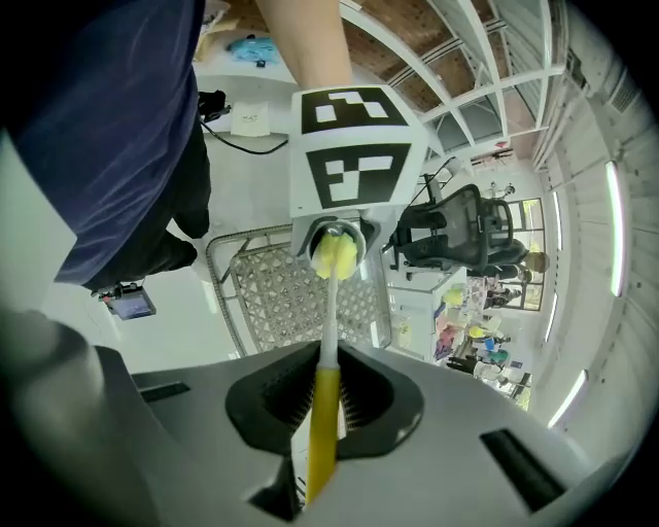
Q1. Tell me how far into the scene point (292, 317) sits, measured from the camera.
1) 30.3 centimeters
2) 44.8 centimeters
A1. 2)

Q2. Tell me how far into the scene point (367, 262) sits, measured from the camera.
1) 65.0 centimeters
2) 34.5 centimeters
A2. 1)

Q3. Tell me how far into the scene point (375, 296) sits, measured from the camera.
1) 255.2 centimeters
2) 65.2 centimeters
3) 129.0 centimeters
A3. 2)

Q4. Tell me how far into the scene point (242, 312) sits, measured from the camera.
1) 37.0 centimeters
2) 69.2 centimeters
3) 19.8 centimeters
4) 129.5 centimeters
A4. 1)

